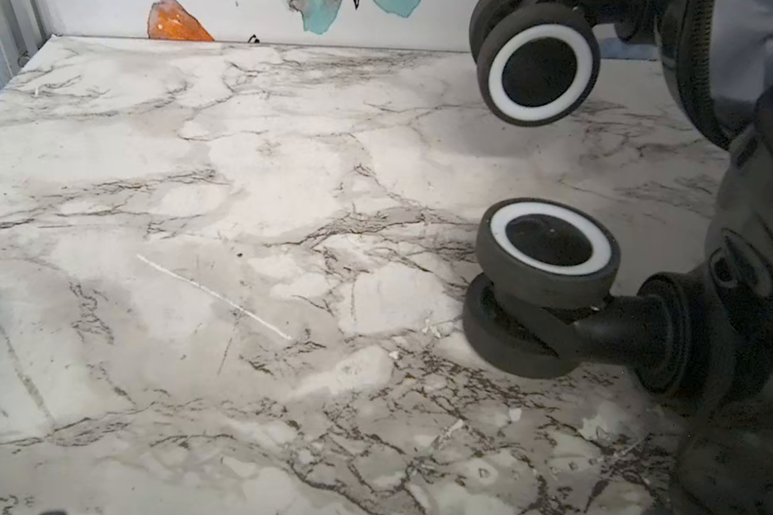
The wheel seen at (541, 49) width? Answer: about 5.3 centimeters
